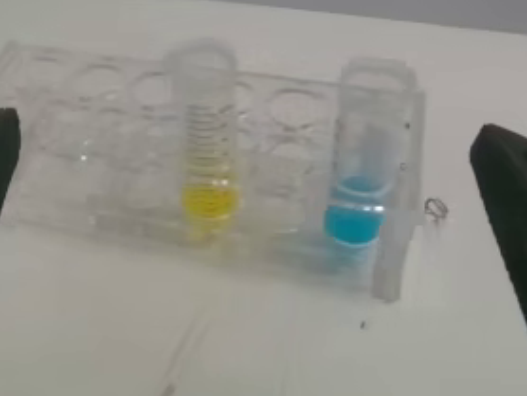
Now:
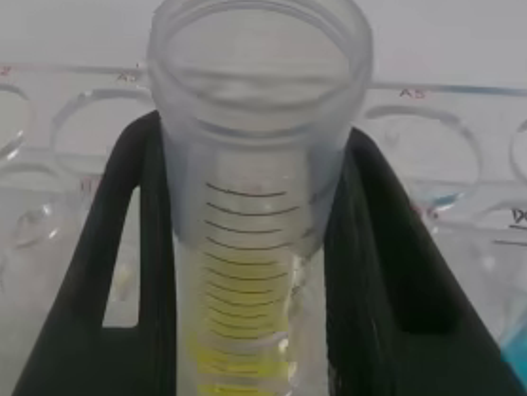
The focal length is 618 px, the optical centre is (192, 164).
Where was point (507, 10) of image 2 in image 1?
[415, 55]
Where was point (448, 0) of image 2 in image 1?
[380, 47]
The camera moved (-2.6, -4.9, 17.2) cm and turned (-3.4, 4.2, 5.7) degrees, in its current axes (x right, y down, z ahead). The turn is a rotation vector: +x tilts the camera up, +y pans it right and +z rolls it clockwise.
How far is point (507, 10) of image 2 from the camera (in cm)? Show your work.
Same point in image 1: (415, 55)
Lens distortion: small
Without the rotation = (415, 55) rotated by (3.4, -4.2, -5.7) degrees = (354, 0)
Parallax in x = 354 - 507 = -153 px
Pixels from centre = 354 - 192 = 162 px
Depth = (focal length × move right - pixels from centre × move ahead) / parallax = (618 × (-2.6) - 162 × 17.2) / (-153) = (-1606.8 - 2786.4) / (-153) = -4393.2 / (-153) = 28.7 cm
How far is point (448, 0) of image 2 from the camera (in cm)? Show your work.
Same point in image 1: (380, 47)
Lens distortion: small
Without the rotation = (380, 47) rotated by (3.4, -4.2, -5.7) degrees = (320, -5)
Parallax in x = 320 - 448 = -128 px
Pixels from centre = 320 - 192 = 128 px
Depth = (focal length × move right - pixels from centre × move ahead) / parallax = (618 × (-2.6) - 128 × 17.2) / (-128) = (-1606.8 - 2201.6) / (-128) = -3808.4 / (-128) = 29.8 cm
